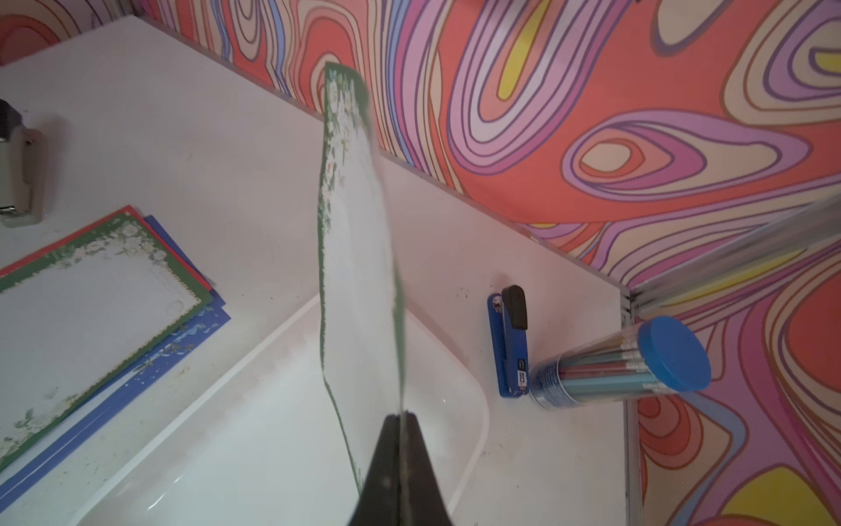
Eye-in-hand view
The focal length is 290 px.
Do you know how wide the blue stapler is? In centimetres, please.
5 centimetres
